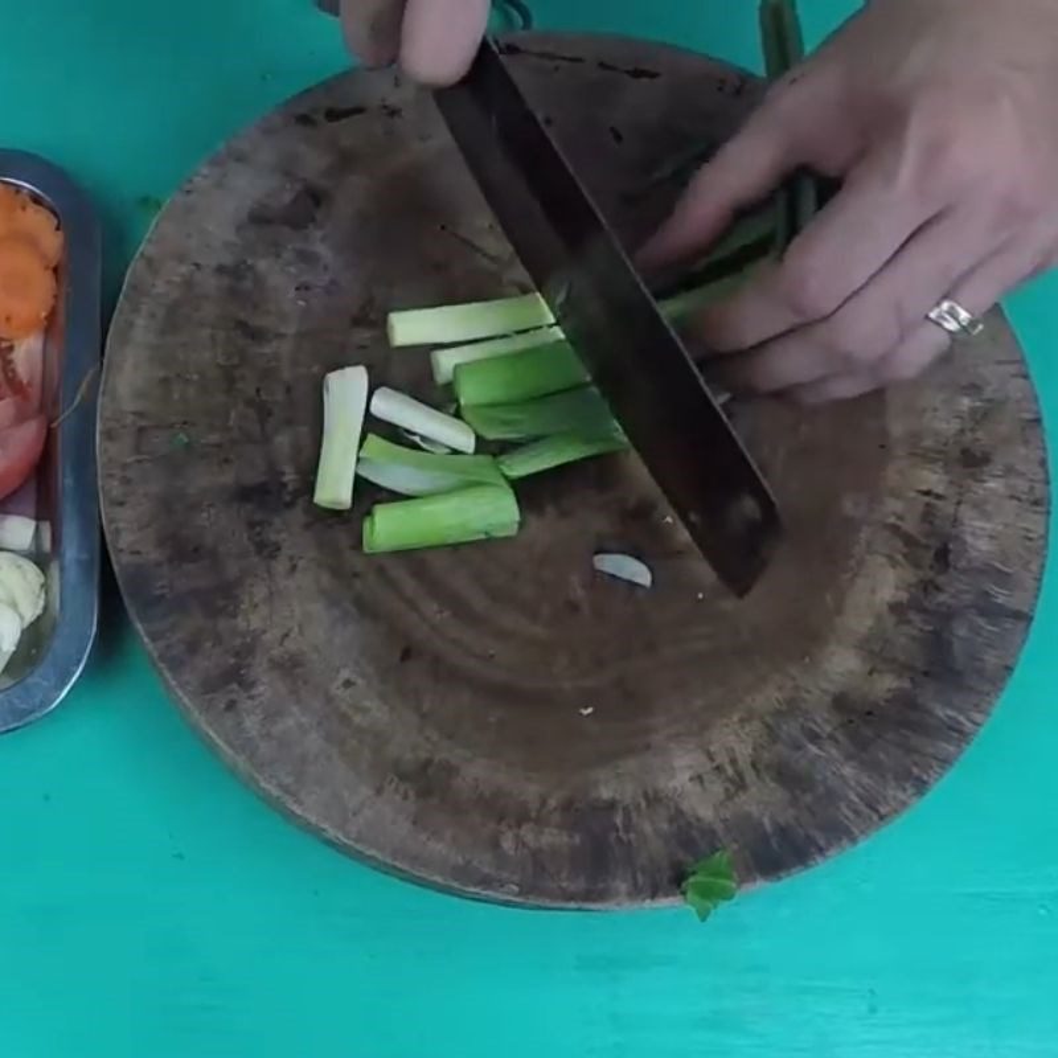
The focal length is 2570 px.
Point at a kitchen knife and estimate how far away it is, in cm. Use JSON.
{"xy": [614, 322], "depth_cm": 86.1}
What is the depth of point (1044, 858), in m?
0.92
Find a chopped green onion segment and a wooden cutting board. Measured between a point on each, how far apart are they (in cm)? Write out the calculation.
Chopped green onion segment: at (468, 322), depth ≈ 91.7 cm
Wooden cutting board: at (524, 630), depth ≈ 87.6 cm
Offset across the image ≈ 11.0 cm
Depth offset = 91.7 − 87.6 = 4.1 cm
Distance = √(offset across the image² + depth offset²) = √(11.0² + 4.1²) = 11.7 cm
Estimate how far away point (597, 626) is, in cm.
88.0
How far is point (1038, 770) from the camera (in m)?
0.93
